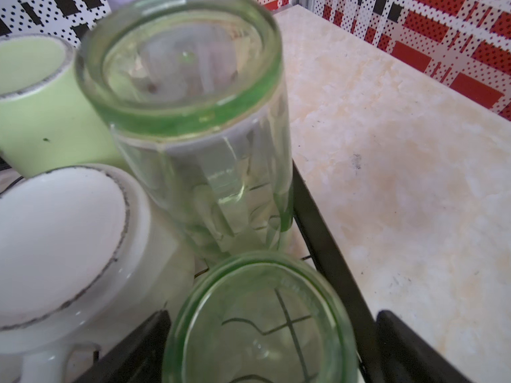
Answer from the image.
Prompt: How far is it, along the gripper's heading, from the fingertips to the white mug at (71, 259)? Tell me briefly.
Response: Around 1.2 cm forward.

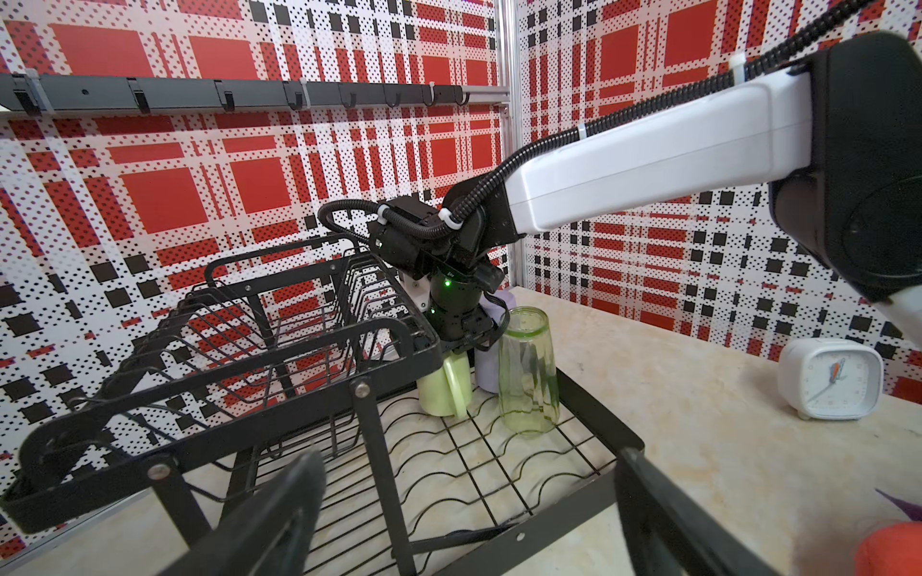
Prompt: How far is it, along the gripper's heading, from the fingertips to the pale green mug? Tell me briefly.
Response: Around 27.3 cm forward.

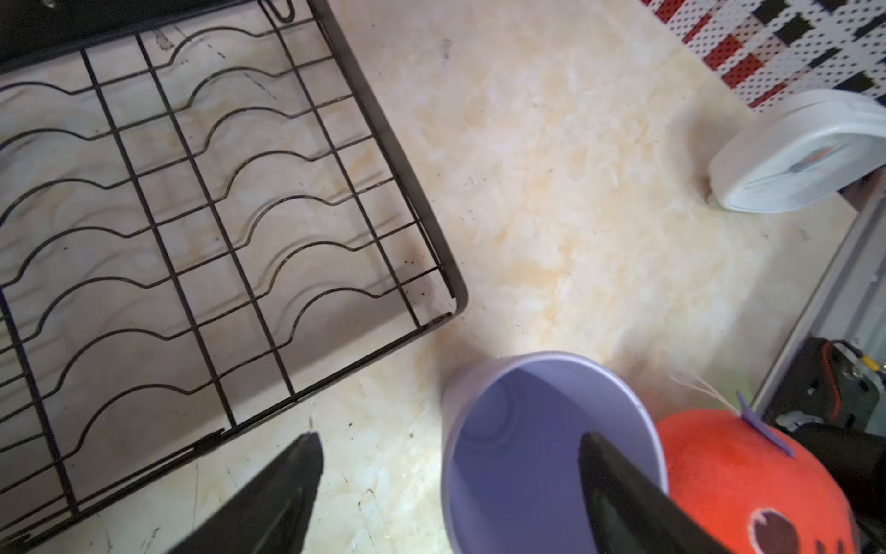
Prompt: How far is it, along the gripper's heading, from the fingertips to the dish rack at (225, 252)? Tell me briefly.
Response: Around 13.5 cm forward.

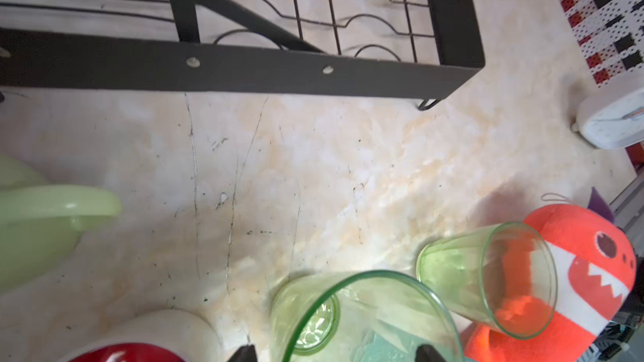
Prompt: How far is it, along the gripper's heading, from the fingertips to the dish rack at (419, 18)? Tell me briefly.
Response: Around 30.9 cm forward.

